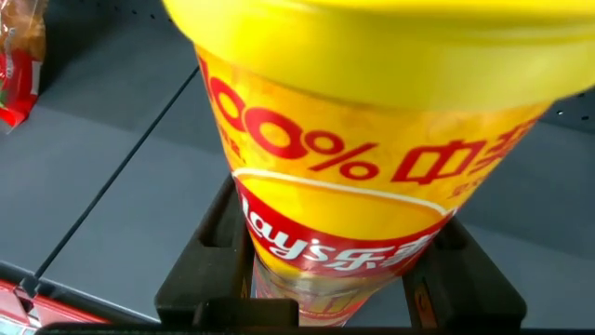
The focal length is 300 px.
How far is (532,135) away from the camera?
0.308 metres

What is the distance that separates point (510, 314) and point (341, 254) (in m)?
0.041

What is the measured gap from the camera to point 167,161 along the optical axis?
265 millimetres

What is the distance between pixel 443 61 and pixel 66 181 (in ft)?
0.973

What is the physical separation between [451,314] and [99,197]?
0.258 meters

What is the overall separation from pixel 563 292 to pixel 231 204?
0.850 ft

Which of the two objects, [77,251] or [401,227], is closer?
[401,227]

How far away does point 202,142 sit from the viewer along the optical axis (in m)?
0.279

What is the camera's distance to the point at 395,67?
0.114 feet

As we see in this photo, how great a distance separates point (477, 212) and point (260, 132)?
26.4 cm

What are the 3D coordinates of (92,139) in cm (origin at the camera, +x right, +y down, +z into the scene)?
(-18.2, -2.7, 27.6)

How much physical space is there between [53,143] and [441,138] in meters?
0.328

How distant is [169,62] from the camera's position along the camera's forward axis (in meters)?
0.341

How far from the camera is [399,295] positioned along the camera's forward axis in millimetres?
212

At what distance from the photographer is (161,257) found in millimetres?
217

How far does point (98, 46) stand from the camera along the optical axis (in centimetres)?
34.6

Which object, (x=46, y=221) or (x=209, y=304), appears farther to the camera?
(x=46, y=221)

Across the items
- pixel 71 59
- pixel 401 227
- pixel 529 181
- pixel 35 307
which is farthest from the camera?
pixel 71 59

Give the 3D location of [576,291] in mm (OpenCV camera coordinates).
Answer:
(204, 88, 222)

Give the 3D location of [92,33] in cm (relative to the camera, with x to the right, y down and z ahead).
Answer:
(-23.6, -15.7, 35.6)

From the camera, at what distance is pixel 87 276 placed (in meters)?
0.206

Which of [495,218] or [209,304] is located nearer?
[209,304]

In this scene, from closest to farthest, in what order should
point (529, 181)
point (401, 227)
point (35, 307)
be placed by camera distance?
point (401, 227) → point (35, 307) → point (529, 181)
